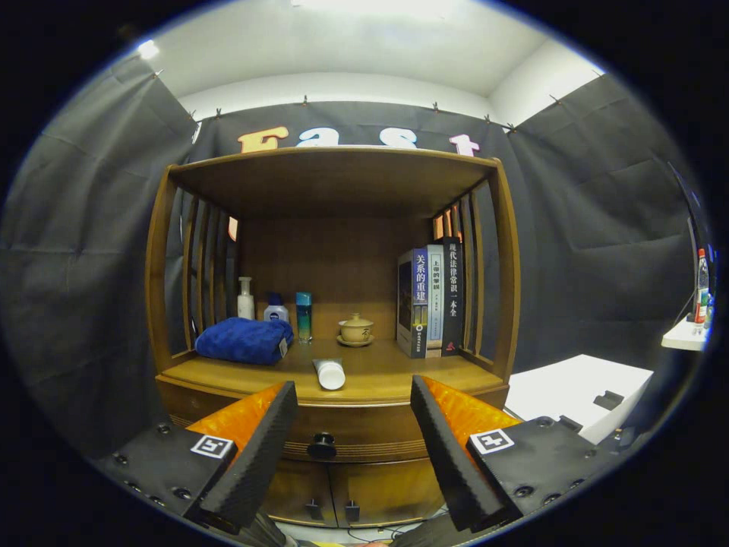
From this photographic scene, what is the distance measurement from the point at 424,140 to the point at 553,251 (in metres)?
0.908

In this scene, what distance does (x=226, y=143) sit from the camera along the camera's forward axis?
2.963 feet

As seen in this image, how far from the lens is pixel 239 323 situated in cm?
53.3

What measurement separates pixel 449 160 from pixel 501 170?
102 millimetres

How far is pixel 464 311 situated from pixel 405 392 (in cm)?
26.3

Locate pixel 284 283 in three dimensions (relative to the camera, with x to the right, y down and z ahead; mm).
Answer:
(-237, 34, 710)

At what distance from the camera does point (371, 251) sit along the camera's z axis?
0.730 meters

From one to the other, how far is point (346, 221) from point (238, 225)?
0.336 metres

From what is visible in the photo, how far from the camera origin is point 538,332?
0.990 metres

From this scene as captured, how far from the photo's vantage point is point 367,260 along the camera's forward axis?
2.384 feet

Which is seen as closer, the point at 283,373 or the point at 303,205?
the point at 283,373

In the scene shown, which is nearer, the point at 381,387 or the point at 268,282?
the point at 381,387

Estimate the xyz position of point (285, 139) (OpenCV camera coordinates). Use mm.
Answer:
(-349, -703, 934)

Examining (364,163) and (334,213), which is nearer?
(364,163)

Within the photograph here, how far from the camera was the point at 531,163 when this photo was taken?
1026mm

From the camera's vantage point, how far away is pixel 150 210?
0.744 metres

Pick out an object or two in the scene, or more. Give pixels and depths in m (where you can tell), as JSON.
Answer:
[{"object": "small lidded teacup", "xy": [355, 329], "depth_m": 0.599}, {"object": "white table", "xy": [575, 387]}, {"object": "folded blue towel", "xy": [244, 339], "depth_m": 0.439}, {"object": "dark cloth wall", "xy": [583, 228]}, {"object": "white tube", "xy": [329, 374], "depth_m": 0.342}]

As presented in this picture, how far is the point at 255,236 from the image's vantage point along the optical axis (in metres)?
0.721
